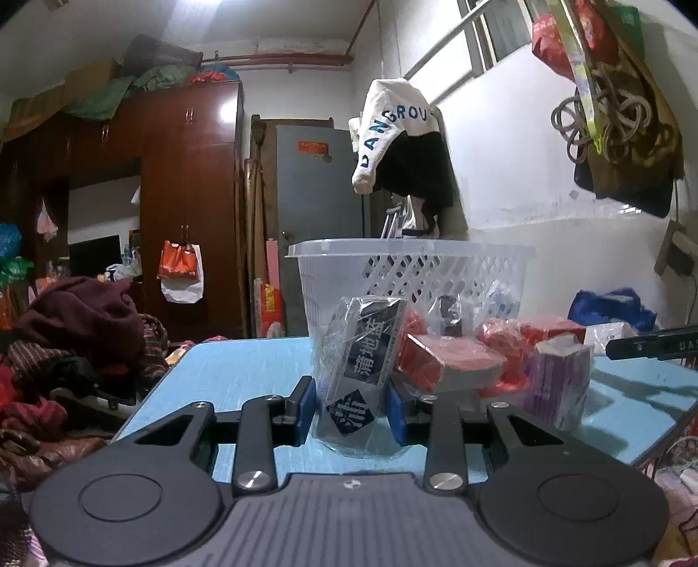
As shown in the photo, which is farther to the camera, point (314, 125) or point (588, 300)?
point (314, 125)

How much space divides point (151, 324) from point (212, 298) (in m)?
1.382

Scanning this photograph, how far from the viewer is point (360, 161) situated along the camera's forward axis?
1291mm

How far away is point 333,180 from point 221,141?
1034 mm

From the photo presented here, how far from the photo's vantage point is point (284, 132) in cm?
250.9

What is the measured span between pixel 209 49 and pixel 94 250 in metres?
2.205

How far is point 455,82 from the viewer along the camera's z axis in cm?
119.8

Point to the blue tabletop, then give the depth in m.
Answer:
[244,362], 0.353 m

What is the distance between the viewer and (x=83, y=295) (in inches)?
28.03

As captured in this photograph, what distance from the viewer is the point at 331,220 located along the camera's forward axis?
2.740 meters

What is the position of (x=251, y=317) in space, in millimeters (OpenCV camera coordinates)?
(-783, 61, 2515)

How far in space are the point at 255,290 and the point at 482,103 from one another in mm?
2070

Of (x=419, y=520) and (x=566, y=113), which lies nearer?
(x=419, y=520)

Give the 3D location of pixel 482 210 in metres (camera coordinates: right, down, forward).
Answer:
(0.548, -0.413, 1.221)

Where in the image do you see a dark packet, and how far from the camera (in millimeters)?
[362,362], 128 millimeters

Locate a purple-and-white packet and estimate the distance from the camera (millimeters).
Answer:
(556, 384), 169 millimeters

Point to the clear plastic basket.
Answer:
[410,262]

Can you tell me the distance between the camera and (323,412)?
12.9 centimetres

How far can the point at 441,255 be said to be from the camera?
0.299 m

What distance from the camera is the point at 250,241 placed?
255.8 cm

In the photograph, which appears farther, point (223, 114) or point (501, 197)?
point (223, 114)
